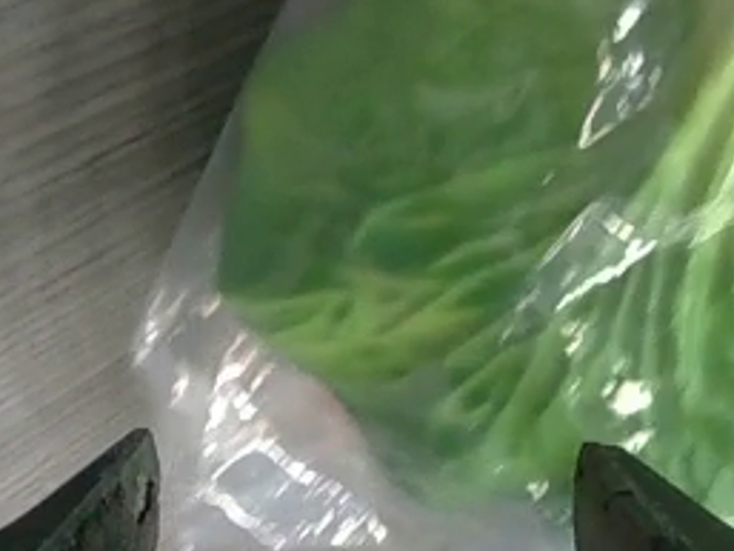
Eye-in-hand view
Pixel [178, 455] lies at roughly 0.218 m from the camera.
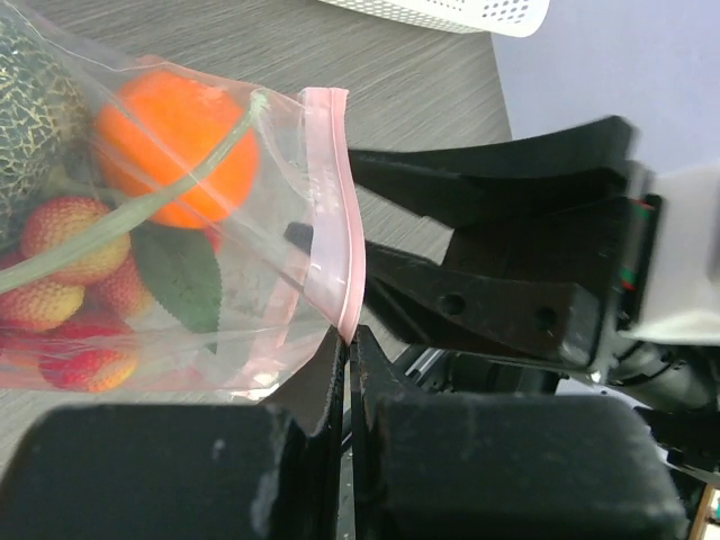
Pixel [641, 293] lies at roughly 0.142 m from the camera.
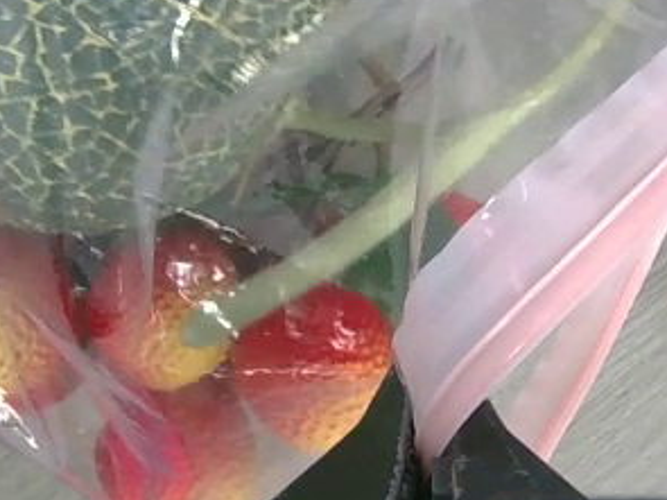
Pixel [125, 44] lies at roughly 0.204 m from the camera.
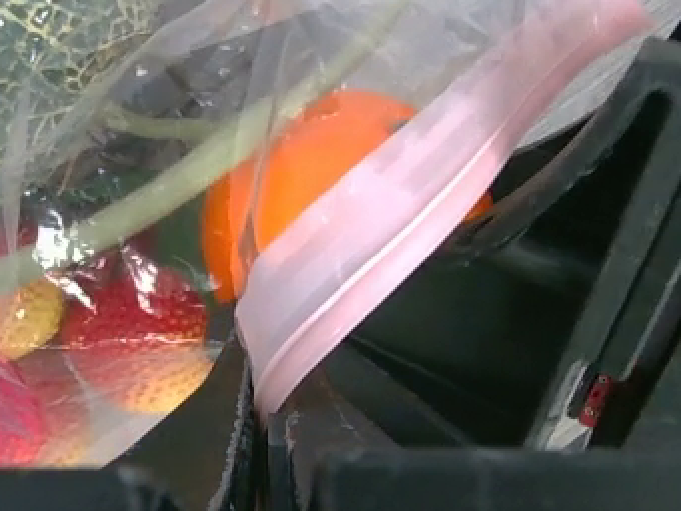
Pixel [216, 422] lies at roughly 0.095 m from the camera.
